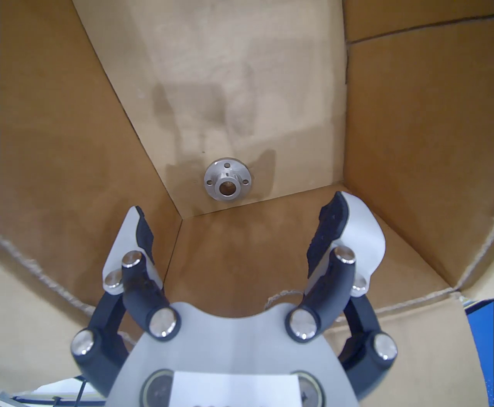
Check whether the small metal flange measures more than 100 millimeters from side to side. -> no
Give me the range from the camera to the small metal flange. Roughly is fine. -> 204 millimeters.
